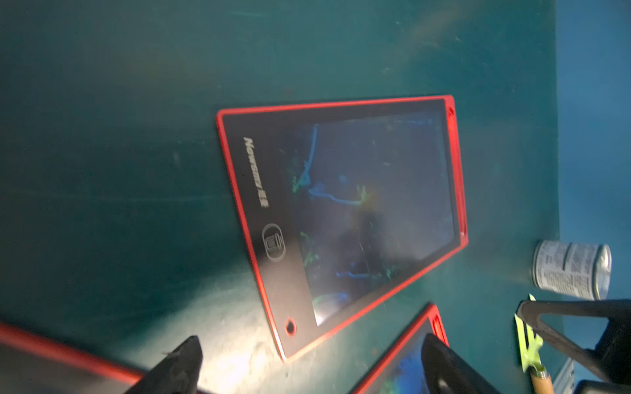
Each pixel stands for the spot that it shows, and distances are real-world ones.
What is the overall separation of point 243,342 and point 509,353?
1.237ft

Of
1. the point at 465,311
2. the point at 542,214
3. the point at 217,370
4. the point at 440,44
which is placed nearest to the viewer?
the point at 217,370

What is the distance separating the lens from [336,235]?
0.510ft

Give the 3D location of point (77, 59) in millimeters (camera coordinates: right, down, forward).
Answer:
(-97, -60, 91)

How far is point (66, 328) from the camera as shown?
3.62 inches

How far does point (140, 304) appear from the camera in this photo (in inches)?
4.09

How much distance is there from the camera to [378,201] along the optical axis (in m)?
0.17

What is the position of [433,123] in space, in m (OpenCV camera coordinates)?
(0.112, -0.076, 0.203)

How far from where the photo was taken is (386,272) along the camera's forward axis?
7.11 inches

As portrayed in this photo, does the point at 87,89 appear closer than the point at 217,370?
Yes

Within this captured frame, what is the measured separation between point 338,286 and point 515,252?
29.5cm

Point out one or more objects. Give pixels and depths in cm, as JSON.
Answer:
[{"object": "table", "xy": [102, 171], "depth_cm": 9.6}]

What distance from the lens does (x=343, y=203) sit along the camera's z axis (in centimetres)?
15.8

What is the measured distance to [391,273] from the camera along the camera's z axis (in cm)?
18.3

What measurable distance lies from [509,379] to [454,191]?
0.937ft

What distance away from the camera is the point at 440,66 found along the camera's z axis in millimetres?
206

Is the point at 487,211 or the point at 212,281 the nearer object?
the point at 212,281

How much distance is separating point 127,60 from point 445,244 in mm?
264
